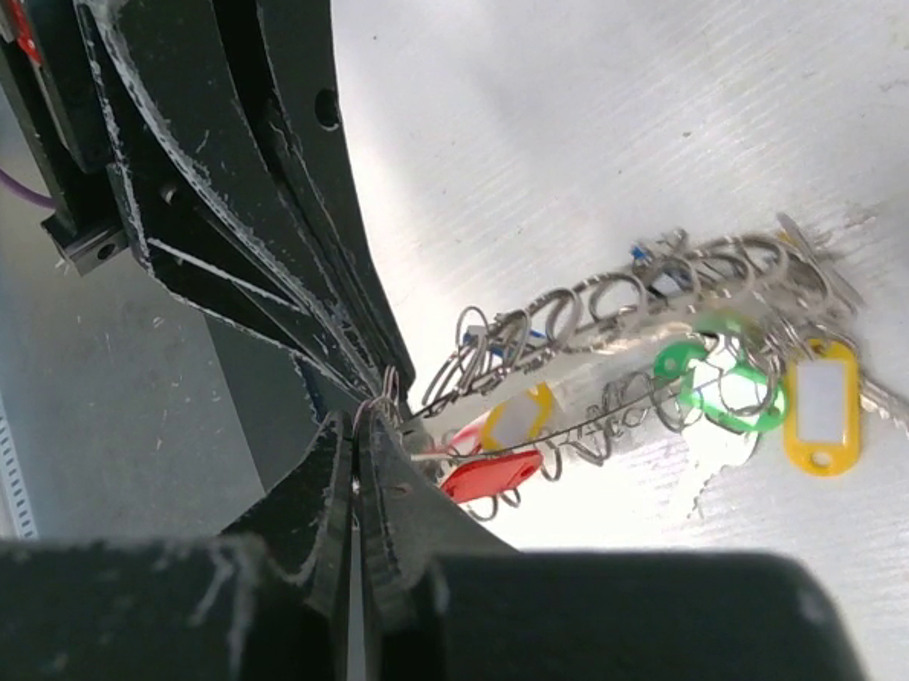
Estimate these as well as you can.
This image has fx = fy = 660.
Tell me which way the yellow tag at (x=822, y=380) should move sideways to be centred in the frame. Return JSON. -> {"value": "left"}
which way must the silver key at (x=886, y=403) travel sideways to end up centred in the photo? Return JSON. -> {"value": "left"}
